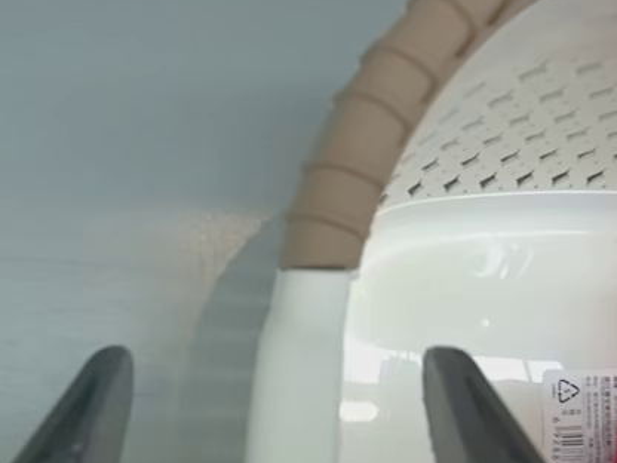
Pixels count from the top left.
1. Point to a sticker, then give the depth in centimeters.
(588,422), 25.6 centimetres
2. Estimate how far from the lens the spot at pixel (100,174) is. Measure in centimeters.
approximately 25.5 centimetres
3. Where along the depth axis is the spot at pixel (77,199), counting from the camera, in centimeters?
approximately 25.3 centimetres
